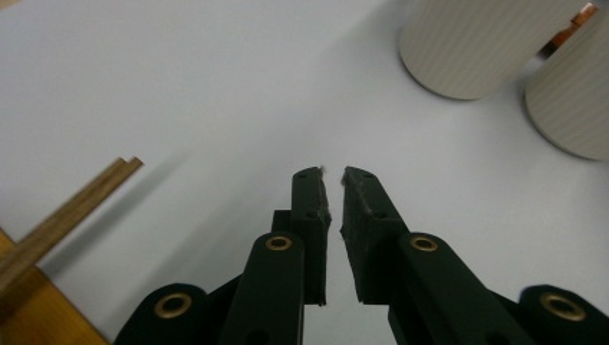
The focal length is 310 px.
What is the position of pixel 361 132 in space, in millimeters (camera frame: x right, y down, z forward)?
(38, -27, 212)

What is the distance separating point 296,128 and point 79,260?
0.471ft

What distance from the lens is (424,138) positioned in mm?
216

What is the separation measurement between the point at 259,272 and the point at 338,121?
165 mm

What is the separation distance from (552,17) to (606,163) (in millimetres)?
127

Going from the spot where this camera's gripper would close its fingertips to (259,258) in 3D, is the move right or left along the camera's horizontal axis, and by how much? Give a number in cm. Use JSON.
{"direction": "left", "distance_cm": 1.9}

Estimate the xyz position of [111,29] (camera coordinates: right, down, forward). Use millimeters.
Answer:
(-143, -106, 229)

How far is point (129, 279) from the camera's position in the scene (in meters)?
0.161

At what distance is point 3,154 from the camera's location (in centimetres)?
18.2

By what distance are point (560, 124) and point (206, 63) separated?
25.0 cm

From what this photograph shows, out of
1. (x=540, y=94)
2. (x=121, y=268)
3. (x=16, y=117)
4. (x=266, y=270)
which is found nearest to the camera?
(x=266, y=270)

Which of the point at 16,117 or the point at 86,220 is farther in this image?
the point at 16,117

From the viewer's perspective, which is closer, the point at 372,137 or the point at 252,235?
the point at 252,235

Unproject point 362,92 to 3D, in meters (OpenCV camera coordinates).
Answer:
(0.042, -0.058, 0.227)

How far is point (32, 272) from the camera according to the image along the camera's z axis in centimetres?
15.5

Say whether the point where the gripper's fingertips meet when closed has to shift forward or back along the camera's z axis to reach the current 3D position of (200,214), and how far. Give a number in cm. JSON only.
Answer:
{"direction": "forward", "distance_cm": 6.5}

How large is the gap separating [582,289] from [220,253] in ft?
0.695

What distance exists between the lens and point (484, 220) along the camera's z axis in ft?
0.639

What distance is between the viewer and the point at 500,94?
0.240 metres

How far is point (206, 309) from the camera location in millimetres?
56

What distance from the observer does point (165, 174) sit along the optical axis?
0.187 meters

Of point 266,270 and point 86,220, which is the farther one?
point 86,220

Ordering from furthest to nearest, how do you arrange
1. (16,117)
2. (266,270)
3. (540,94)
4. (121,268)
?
(540,94) > (16,117) > (121,268) > (266,270)

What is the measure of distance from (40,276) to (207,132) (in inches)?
4.49

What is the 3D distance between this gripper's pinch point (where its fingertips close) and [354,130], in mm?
108

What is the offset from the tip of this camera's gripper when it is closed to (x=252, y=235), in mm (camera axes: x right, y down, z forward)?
(-39, 28, 63)

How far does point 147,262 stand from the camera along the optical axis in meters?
0.165
